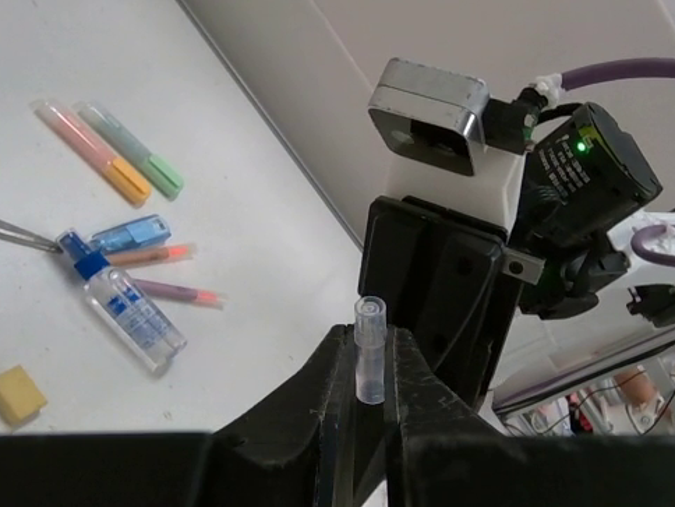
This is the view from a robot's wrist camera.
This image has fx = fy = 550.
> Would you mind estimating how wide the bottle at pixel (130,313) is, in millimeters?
Approximately 37 mm
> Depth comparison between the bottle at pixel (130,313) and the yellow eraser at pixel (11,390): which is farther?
The bottle
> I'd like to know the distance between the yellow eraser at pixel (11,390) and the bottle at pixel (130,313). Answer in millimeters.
Approximately 108 mm
